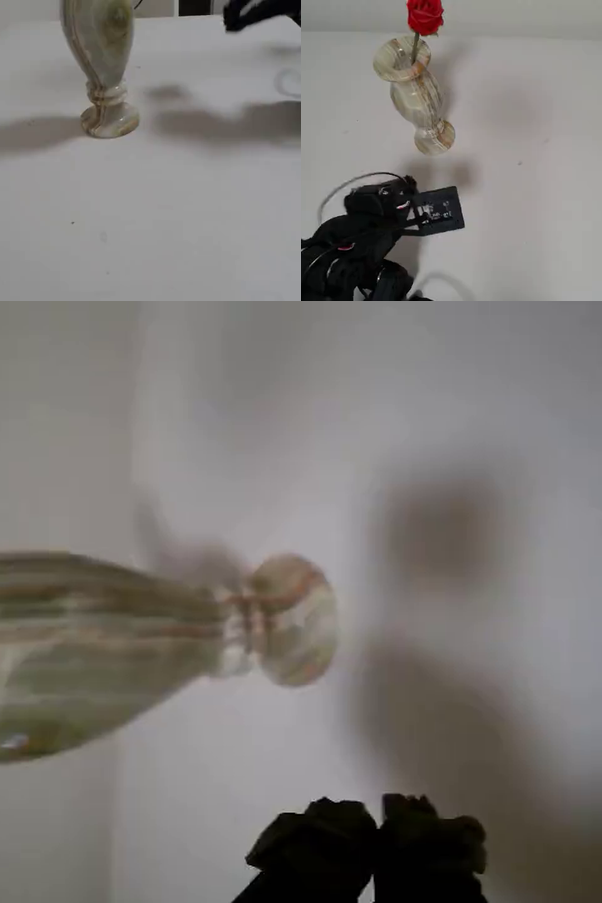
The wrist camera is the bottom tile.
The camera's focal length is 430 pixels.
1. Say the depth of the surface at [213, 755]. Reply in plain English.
The distance between the camera and the surface at [213, 755] comes out to 9.9 in.
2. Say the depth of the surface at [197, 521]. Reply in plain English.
The distance between the camera and the surface at [197, 521] comes out to 9.8 in.
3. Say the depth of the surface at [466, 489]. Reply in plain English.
The distance between the camera and the surface at [466, 489] comes out to 5.3 in.
